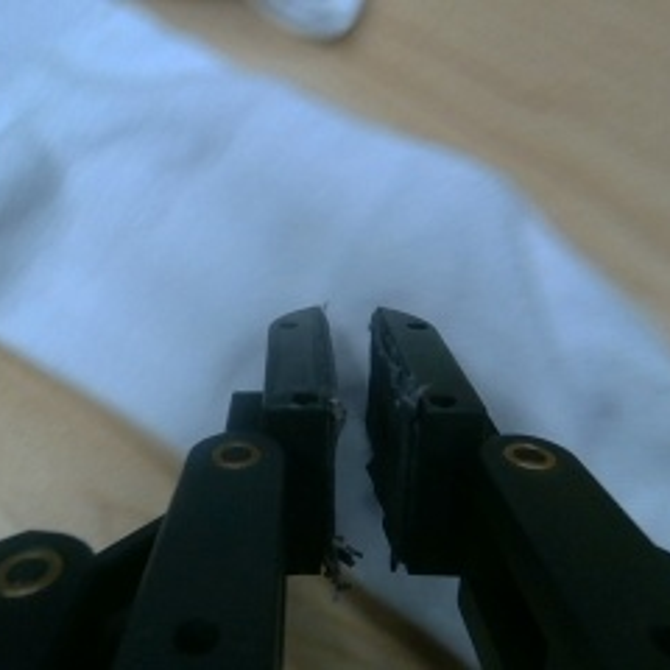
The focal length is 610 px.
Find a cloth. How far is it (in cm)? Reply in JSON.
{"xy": [104, 191], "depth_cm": 14.1}
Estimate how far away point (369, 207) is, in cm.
14.1
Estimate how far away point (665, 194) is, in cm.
14.3
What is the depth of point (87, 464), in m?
0.123
